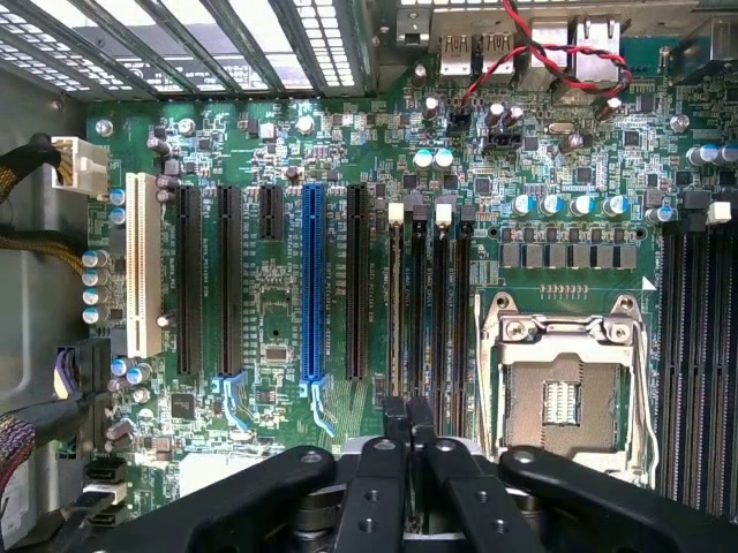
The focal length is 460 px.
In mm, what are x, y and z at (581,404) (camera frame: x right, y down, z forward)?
(99, 57, 208)

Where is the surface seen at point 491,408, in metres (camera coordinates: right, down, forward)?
(0.058, 0.059, 0.211)

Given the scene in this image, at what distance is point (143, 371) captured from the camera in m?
0.218

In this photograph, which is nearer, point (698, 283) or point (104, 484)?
point (698, 283)

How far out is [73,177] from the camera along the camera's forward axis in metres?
0.198

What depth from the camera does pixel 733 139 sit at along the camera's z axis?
0.202 metres

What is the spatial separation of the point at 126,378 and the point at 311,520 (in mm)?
161

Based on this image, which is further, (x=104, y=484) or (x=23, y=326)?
(x=104, y=484)

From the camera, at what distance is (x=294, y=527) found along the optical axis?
9.6 centimetres

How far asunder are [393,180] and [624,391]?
14.4 cm

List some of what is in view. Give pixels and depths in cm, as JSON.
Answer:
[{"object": "white end latches", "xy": [396, 213], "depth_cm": 19.7}, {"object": "bare chip socket", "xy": [565, 391], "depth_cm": 20.8}]

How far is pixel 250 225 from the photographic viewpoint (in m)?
0.218

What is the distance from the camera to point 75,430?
0.574ft

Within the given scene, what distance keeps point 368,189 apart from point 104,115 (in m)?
0.135

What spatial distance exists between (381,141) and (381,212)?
0.034 m

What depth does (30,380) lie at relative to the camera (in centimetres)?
20.0

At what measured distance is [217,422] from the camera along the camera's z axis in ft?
0.732
